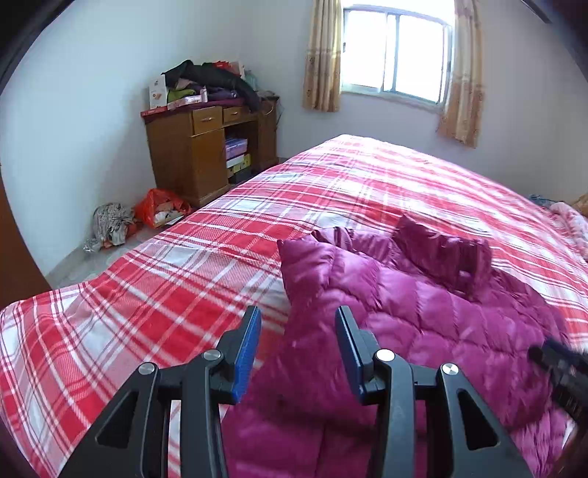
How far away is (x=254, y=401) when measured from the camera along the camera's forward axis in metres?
0.142

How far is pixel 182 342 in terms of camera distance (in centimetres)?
18.7

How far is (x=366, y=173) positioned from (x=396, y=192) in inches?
4.82

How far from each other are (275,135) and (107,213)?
1.691m

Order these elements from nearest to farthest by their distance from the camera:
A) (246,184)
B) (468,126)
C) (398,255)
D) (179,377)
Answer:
(179,377) < (398,255) < (246,184) < (468,126)

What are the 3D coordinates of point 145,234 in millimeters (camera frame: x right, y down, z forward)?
(-1026, -146, 1313)

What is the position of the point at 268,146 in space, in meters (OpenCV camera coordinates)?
(-0.262, -1.048, 1.999)

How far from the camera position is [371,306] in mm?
166

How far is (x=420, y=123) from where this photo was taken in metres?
1.481

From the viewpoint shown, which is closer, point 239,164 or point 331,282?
point 331,282

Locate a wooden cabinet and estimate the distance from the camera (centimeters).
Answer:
(199, 154), 130.1 centimeters

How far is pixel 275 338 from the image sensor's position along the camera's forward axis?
0.664 feet

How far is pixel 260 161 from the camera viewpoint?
1988 millimetres

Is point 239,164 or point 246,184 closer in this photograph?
point 246,184

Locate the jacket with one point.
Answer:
[423, 313]

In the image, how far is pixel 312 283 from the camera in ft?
0.604

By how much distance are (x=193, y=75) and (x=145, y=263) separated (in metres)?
1.679

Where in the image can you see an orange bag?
(160, 206)

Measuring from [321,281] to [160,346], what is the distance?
0.549 ft

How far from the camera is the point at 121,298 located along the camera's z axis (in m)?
0.219
